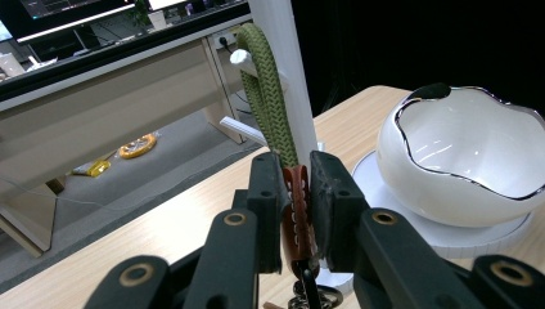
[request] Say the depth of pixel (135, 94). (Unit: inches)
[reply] 47.2 in
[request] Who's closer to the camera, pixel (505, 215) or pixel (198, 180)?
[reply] pixel (505, 215)
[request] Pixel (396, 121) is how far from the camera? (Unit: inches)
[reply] 9.4 in
